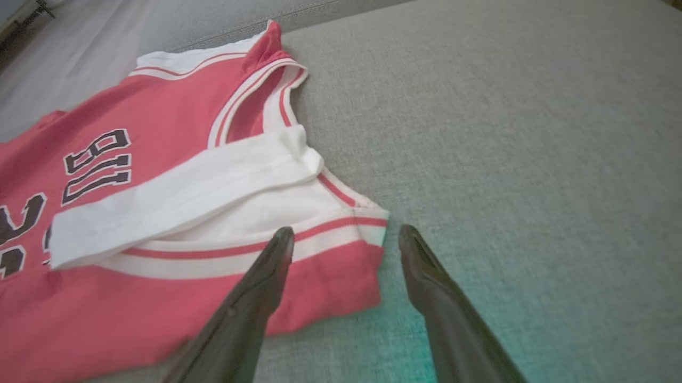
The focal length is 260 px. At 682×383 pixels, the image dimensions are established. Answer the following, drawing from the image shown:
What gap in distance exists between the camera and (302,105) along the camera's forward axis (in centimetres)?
18.5

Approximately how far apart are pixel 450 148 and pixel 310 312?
114mm

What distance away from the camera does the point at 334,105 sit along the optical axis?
180 mm

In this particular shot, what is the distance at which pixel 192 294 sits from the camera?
4.73 inches

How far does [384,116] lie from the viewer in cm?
16.7

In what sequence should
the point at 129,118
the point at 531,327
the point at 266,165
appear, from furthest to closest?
the point at 129,118
the point at 266,165
the point at 531,327

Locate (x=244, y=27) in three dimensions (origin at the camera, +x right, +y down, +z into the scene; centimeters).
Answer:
(-14.1, -27.3, 37.9)

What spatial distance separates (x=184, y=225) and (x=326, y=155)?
85mm

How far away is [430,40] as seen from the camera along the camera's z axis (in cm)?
20.6

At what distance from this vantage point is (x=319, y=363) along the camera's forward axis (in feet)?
0.357

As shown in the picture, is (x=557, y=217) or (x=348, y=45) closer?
(x=557, y=217)

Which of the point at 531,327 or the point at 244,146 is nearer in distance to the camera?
the point at 531,327

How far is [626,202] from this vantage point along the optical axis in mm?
119

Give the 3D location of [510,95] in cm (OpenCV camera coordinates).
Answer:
(10.6, -7.3, 16.1)

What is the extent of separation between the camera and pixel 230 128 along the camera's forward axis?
6.49 inches

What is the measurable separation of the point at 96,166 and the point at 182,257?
123mm

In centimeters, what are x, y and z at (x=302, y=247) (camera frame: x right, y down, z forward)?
(-1.7, 1.6, 11.9)

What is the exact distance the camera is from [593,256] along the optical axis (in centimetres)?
11.1

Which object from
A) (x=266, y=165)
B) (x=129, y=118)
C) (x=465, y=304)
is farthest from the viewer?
(x=129, y=118)

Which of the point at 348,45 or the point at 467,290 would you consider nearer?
the point at 467,290

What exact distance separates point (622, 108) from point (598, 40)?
0.255 feet

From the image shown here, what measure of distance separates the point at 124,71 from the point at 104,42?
51.4cm

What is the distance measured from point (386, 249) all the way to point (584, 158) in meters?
0.116
